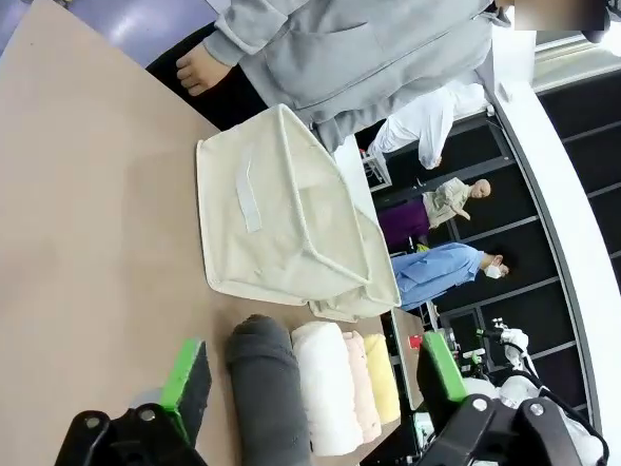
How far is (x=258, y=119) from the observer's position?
0.482 metres

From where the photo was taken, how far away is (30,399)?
0.644 feet

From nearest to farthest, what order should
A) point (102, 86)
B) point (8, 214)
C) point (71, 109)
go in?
point (8, 214) → point (71, 109) → point (102, 86)

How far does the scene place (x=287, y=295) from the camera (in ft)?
1.911

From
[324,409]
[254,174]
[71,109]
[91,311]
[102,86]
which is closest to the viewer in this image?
[91,311]

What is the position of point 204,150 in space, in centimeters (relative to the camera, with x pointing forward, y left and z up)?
(50.3, 14.6, 11.4)

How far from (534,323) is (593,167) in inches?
75.25

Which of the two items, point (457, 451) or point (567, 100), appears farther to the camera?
point (567, 100)

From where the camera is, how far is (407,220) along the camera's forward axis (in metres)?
3.166

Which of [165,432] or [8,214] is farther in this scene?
[8,214]

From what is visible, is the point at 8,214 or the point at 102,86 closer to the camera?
the point at 8,214

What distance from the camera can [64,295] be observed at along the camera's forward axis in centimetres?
25.7

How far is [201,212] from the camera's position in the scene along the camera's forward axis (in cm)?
46.8

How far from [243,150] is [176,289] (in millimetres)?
196

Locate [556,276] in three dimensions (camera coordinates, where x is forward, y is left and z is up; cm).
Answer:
(360.0, -270.9, -47.2)

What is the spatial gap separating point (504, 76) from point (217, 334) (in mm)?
4493

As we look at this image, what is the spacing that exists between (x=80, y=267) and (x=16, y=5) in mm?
1538

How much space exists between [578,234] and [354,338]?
3.932m

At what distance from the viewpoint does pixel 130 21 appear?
1560 mm

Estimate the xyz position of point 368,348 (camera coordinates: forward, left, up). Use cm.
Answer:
(84.4, -13.3, -26.4)

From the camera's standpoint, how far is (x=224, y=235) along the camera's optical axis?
452 mm

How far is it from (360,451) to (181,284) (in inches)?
21.97

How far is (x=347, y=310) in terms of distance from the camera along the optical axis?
0.741 meters
